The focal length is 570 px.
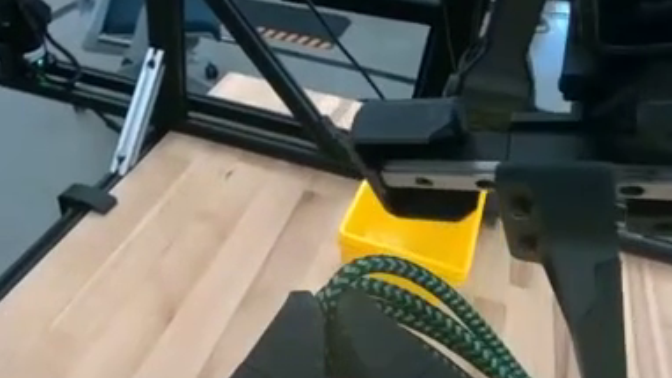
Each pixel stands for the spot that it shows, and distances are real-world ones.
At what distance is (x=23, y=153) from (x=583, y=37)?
7.417ft

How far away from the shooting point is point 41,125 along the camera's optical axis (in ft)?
7.207

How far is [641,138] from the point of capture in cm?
16.3

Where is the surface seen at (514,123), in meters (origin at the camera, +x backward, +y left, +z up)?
(-0.177, -0.052, 0.019)

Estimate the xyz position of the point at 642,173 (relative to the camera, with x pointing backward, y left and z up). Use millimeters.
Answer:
(-170, -84, 4)

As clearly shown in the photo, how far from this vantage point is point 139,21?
1.944 metres

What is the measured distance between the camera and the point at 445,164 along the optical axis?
189 millimetres

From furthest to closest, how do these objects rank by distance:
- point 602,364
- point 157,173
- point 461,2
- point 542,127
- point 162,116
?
1. point 461,2
2. point 162,116
3. point 157,173
4. point 542,127
5. point 602,364

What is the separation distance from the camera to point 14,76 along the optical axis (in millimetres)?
747

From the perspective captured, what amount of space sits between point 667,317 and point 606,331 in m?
0.499

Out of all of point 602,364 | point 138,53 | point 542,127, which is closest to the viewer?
point 602,364

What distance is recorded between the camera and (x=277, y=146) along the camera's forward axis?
698 millimetres

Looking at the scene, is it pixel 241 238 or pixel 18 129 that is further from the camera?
pixel 18 129

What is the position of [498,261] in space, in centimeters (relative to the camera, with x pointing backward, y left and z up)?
(-60.8, -16.5, -7.5)

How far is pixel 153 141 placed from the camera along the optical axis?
69.4 cm

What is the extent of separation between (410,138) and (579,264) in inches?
2.28

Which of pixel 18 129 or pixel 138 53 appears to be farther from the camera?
pixel 18 129

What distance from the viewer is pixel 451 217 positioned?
0.221 metres

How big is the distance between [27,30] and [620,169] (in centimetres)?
76.5

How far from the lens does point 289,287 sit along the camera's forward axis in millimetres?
536

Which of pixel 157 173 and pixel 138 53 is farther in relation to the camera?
pixel 138 53

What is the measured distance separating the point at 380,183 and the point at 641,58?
84 millimetres

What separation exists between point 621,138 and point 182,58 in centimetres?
58.9
